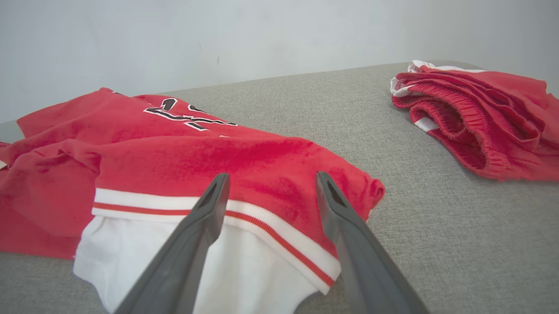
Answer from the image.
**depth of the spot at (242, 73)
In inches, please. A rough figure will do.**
21 inches.

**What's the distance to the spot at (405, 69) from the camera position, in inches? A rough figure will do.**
13 inches.

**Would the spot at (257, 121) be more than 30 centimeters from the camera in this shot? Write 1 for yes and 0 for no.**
0

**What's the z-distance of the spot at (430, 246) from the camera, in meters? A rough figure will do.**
0.13 meters.

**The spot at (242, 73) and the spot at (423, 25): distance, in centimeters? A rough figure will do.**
43 centimeters.

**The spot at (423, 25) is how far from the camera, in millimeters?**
459 millimeters.

